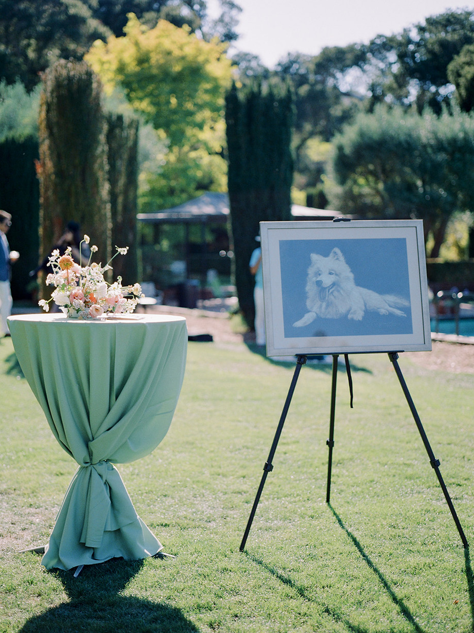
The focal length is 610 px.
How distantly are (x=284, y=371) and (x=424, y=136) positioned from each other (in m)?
18.8

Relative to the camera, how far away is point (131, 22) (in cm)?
2704

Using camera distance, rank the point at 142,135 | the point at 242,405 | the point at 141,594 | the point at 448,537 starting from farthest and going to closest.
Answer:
the point at 142,135
the point at 242,405
the point at 448,537
the point at 141,594

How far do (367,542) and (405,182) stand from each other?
23.9 meters

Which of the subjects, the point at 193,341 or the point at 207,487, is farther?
the point at 193,341

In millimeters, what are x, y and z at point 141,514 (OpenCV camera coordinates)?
(-634, 1324, 4054)

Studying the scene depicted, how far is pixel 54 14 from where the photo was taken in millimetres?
28307

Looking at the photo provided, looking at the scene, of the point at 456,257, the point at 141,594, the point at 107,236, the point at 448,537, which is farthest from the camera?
the point at 456,257

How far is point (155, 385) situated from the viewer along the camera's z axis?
3446 mm

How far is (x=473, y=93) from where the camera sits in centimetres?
2589

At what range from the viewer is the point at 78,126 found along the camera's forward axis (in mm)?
10553

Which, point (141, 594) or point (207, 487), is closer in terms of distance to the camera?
point (141, 594)

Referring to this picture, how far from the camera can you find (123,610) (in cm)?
294

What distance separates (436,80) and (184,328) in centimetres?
3171

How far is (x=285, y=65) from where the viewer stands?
45.9 m

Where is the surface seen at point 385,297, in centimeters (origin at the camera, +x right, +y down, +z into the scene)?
(92, -12, 377)

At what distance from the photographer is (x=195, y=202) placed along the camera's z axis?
19.9 metres

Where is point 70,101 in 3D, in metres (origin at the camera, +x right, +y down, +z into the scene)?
(-2.87, -3.71, 10.52)

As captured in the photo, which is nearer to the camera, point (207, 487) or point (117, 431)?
point (117, 431)

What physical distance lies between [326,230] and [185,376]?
5.15 m

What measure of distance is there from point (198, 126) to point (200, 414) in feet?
74.0

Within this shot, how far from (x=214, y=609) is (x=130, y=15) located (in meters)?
29.2

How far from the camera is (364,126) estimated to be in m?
26.2
